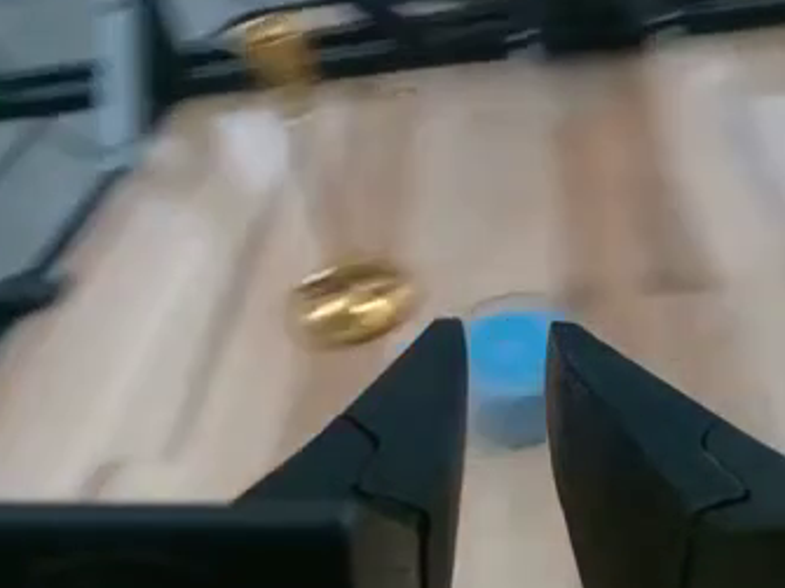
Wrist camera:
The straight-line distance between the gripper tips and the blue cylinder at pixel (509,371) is 20.4 centimetres.
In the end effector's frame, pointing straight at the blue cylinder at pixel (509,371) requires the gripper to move down.
